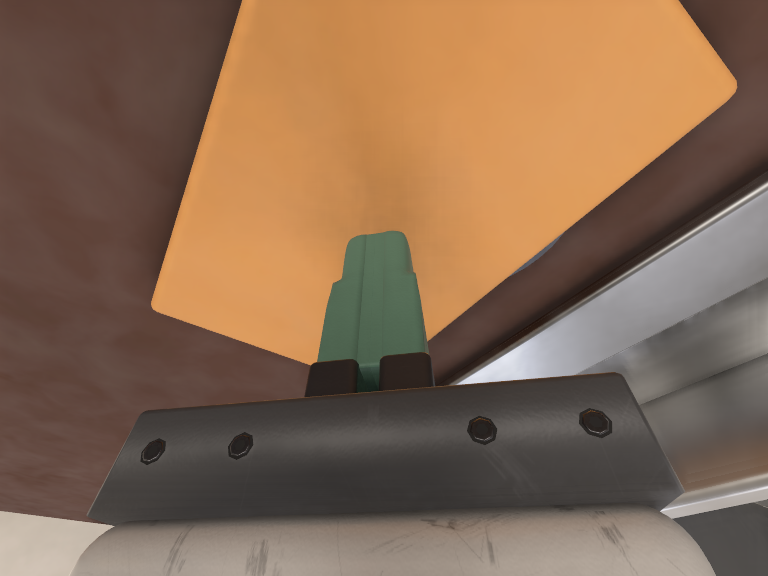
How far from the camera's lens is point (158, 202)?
160mm

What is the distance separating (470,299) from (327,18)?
127 millimetres

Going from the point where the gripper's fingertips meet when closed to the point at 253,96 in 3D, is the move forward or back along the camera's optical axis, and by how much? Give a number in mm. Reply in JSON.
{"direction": "back", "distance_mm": 18}

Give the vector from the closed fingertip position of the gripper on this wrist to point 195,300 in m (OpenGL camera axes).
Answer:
(-0.096, -0.012, -0.048)

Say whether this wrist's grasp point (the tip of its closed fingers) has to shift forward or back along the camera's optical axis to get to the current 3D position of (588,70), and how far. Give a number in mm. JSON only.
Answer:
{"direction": "back", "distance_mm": 24}

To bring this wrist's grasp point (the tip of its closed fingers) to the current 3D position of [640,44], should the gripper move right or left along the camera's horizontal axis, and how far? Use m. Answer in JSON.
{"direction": "right", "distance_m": 0.073}

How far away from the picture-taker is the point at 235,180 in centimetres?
13.3

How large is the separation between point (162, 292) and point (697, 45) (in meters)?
0.225

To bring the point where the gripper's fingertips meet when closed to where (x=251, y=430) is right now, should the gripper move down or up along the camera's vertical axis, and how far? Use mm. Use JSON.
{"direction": "down", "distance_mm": 32}

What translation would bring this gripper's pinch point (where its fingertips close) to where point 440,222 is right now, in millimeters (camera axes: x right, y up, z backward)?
(23, 22, -14)

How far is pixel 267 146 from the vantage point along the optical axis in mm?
124

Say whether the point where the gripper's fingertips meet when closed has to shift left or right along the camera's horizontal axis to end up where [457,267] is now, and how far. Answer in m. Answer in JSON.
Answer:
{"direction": "right", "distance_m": 0.033}

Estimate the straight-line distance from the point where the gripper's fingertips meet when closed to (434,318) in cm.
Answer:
6.6

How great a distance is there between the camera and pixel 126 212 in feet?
0.538

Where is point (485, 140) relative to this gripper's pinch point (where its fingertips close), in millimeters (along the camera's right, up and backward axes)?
(34, 45, 9)

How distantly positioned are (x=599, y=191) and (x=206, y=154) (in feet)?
0.478

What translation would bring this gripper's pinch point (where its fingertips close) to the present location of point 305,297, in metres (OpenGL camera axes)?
(-0.040, -0.010, -0.046)

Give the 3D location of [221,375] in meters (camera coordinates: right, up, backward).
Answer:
(-0.119, -0.064, -0.261)

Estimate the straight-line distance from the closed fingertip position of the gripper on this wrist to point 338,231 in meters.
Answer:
0.032

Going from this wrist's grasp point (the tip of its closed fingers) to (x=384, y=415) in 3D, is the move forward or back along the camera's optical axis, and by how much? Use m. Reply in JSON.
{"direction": "back", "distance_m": 0.067}
